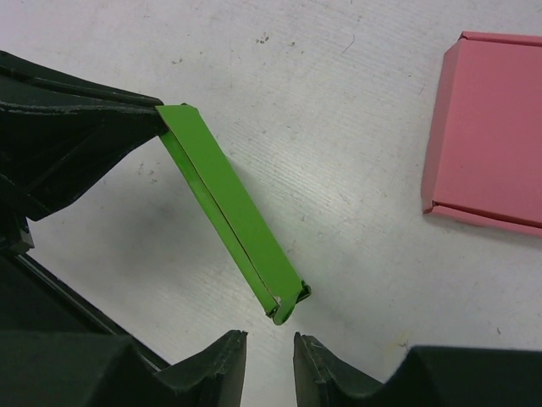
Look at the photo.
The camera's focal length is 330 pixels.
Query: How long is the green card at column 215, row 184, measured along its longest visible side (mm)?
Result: In the real world, the longest dimension of the green card at column 215, row 184 is about 128mm.
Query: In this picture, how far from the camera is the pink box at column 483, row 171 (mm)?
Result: From the viewpoint of this photo, the pink box at column 483, row 171 is 207mm away.
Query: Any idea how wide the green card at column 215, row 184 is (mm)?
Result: Width-wise, the green card at column 215, row 184 comes in at 24mm.
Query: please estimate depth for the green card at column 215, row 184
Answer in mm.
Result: As far as I can tell, the green card at column 215, row 184 is 175mm from the camera.
